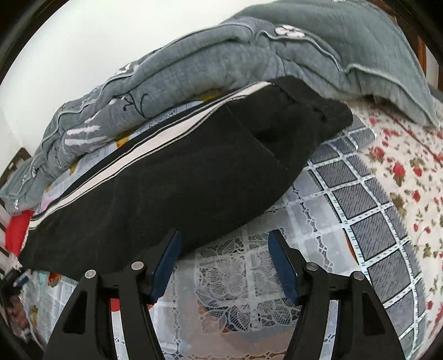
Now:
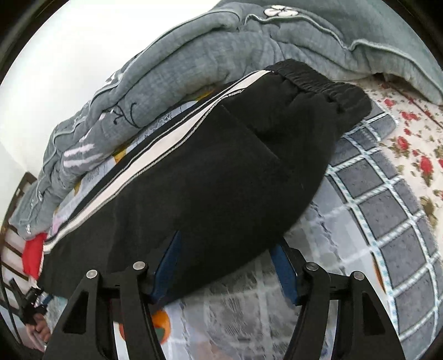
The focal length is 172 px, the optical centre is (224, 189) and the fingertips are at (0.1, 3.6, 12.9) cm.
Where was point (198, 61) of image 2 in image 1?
[210, 66]
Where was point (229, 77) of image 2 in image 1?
[234, 84]
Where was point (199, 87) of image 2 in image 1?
[206, 90]
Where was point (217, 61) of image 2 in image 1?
[226, 69]
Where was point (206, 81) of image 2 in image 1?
[213, 85]
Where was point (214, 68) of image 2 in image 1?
[223, 74]
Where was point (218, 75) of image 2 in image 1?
[225, 81]
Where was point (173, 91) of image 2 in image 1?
[182, 90]
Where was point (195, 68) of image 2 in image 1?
[206, 72]
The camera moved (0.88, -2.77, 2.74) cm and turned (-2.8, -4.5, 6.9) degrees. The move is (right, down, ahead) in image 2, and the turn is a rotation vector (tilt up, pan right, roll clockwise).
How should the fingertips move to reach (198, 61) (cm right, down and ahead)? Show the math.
Match in image 1: (210, 66)
Lens distortion: too large to triangulate
Estimated depth ~ 22.5 cm
Right of the camera ~ -4.2 cm
Down from the camera ~ -21.2 cm
Offset = (right, down, depth) - fingertips = (-4.2, -21.2, 22.5) - (0.1, 3.6, 12.9) = (-4.3, -24.8, 9.6) cm
Would closing now pinch that exact spot? no
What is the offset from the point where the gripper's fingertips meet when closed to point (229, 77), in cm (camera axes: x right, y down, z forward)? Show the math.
Match in image 1: (234, 84)
Lens distortion: too large to triangulate
Estimated depth ~ 25.8 cm
Right of the camera ~ 0.9 cm
Down from the camera ~ -19.9 cm
Offset = (right, down, depth) - fingertips = (0.9, -19.9, 25.8) - (0.1, 3.6, 12.9) = (0.8, -23.5, 12.9) cm
Would closing now pinch that exact spot? no
